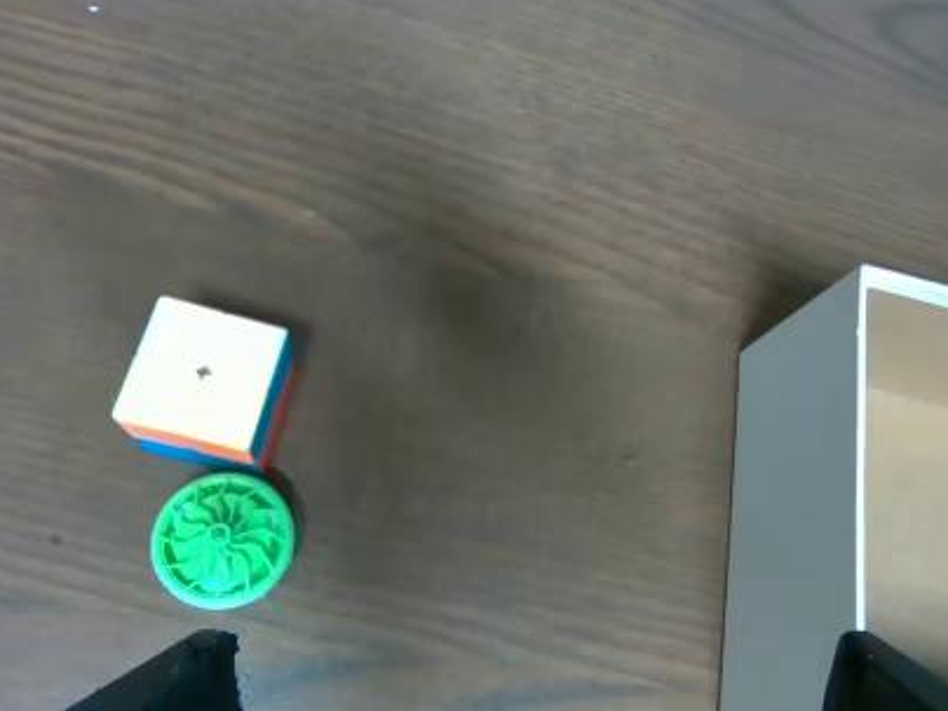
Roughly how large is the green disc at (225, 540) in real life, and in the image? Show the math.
True size: about 5.2 cm
Endpoints: (151, 540), (294, 540)
Apparent size = 294 - 151 = 143 px
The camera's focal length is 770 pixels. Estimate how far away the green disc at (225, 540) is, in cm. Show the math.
Distance = focal length * true size / apparent size = 770 * 5.2 / 143 = 28.0 cm
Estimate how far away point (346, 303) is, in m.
0.354
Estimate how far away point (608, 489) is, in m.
0.356
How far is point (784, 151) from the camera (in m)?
0.442
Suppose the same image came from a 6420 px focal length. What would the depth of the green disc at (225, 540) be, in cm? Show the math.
Distance = focal length * true size / apparent size = 6420 * 5.2 / 143 = 233.5 cm
